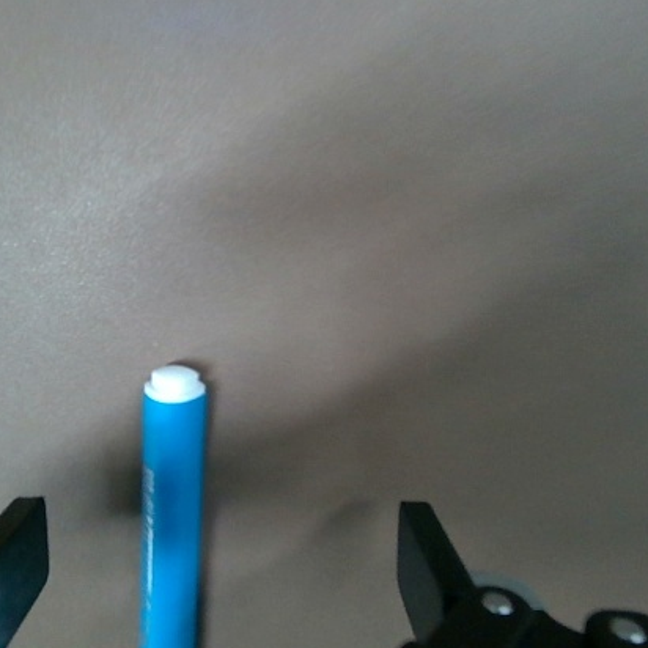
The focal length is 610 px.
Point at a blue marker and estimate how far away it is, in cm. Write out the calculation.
Pixel: (175, 529)
Edges: (142, 517), (203, 518)
Apparent size = √((203 - 142)² + (518 - 517)²) = 61 px
Physical size ≈ 1.6 cm
Depth = focal length · physical size / apparent size = 610 · 1.6 / 61 = 16.0 cm
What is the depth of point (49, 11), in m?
0.149
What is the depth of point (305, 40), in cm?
14.7
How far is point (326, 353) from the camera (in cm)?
15.9
